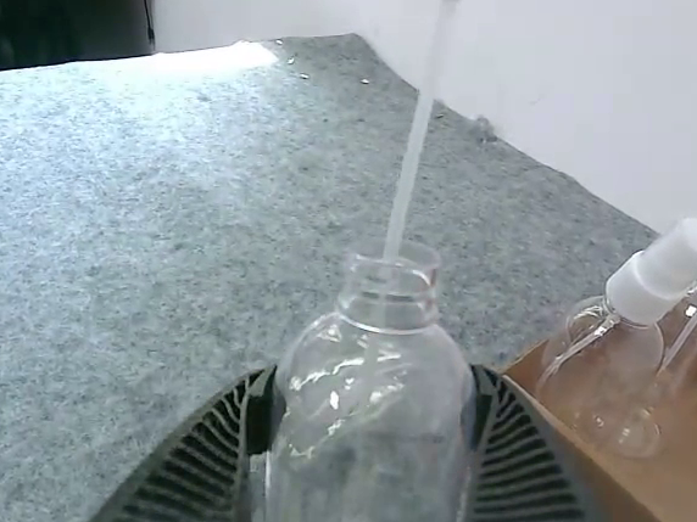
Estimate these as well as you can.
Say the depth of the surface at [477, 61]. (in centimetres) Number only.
55
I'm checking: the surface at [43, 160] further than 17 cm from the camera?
Yes
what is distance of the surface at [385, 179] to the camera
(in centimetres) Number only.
44
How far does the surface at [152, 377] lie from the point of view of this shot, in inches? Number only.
11
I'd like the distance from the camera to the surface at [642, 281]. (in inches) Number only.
8
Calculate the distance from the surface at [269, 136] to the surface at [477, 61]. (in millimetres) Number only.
234
